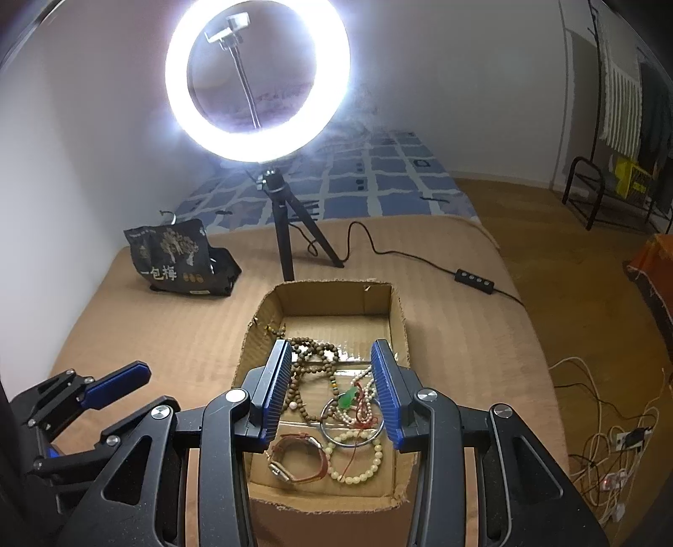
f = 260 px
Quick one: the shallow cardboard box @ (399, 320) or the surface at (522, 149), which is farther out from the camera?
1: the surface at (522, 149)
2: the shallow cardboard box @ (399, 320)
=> 1
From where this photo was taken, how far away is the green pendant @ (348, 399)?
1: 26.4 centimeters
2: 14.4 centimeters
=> 1
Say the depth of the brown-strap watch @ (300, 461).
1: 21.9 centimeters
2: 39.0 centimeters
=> 1
